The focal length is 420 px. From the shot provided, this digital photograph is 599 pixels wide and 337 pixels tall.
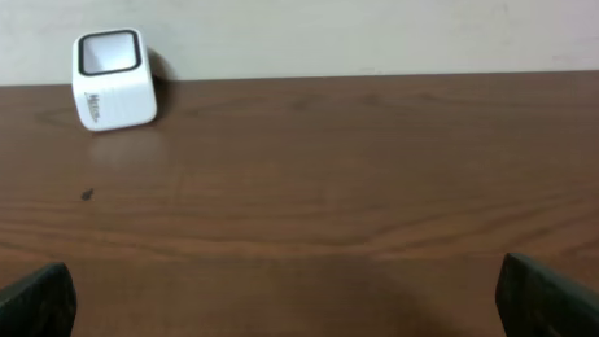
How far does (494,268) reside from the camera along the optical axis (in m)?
0.309

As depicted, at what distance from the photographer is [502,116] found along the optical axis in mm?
492

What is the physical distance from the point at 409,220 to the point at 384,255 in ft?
0.150

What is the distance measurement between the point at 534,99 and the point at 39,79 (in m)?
0.680

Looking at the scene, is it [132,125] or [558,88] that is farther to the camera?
[558,88]

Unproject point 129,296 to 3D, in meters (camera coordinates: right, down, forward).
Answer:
(-0.119, 0.089, 0.292)

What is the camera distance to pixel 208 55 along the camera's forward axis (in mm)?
576

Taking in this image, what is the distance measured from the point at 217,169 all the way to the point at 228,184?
0.102 feet

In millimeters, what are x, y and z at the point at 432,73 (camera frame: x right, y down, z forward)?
(186, -134, 593)

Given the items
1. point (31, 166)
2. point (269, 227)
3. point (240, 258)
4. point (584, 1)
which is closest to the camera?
point (240, 258)

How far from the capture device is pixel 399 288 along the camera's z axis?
0.296 meters

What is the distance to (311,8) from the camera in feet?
1.775

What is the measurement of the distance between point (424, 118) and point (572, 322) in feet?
1.423

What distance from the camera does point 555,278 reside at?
0.271 ft

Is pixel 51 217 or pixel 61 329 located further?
pixel 51 217

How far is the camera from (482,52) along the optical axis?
0.576m

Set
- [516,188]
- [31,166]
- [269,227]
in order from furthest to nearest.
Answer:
[31,166], [516,188], [269,227]

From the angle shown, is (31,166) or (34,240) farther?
(31,166)

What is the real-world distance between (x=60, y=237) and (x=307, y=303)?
0.695 feet

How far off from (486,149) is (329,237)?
205 millimetres

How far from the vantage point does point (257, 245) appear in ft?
1.085

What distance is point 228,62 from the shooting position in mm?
583

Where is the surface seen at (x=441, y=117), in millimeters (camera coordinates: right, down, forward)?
(163, -60, 492)
